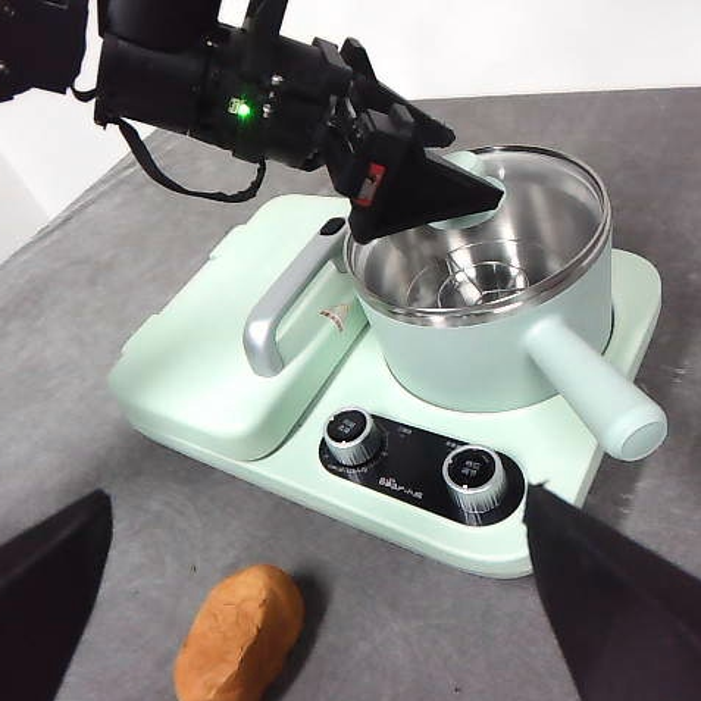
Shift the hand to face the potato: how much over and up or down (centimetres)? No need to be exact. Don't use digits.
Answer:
Left: four centimetres, down: twenty-one centimetres.
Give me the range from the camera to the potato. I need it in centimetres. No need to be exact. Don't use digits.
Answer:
Thirty-eight centimetres.
